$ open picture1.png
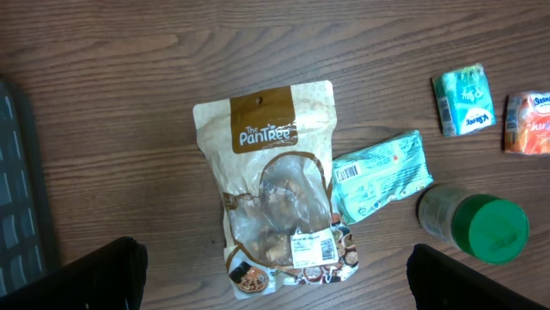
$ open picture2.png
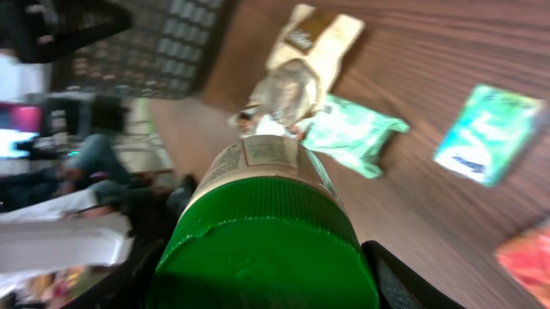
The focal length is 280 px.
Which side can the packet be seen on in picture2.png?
right
